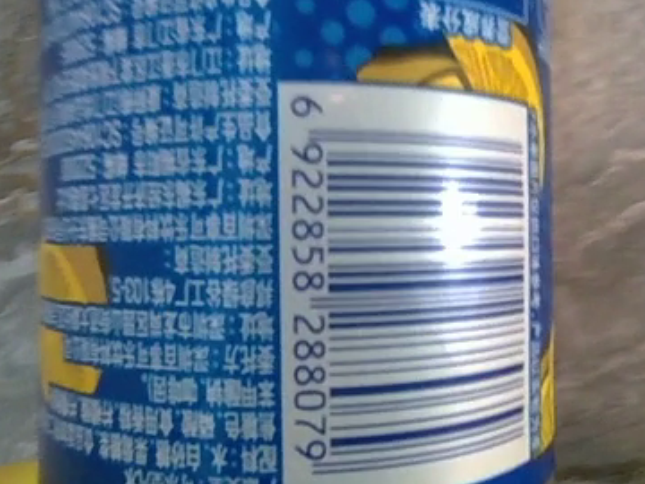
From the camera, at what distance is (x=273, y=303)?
2.45 inches

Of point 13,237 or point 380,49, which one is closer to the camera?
point 380,49

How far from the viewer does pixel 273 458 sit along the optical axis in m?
0.062

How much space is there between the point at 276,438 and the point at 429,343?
16mm

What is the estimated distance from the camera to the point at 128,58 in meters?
0.065

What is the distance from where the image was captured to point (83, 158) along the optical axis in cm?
6.8

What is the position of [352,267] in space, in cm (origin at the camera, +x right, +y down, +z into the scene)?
(0.3, 0.2, 6.3)

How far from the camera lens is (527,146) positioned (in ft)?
0.234

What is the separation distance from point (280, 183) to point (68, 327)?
0.026 m

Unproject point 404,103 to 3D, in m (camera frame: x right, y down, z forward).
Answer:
(0.007, -0.013, 0.064)

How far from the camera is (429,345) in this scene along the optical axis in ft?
0.213

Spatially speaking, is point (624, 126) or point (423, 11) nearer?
point (423, 11)

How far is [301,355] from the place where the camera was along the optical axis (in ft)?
0.204

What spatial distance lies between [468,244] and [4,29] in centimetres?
11.4

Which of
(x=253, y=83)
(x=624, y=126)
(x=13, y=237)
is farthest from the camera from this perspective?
(x=13, y=237)

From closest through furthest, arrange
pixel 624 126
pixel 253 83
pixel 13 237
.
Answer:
pixel 253 83, pixel 624 126, pixel 13 237

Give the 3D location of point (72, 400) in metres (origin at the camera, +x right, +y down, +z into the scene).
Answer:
(-0.024, 0.016, 0.070)

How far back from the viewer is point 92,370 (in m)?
0.068

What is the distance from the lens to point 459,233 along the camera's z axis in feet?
0.217

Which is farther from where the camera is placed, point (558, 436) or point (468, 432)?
point (558, 436)
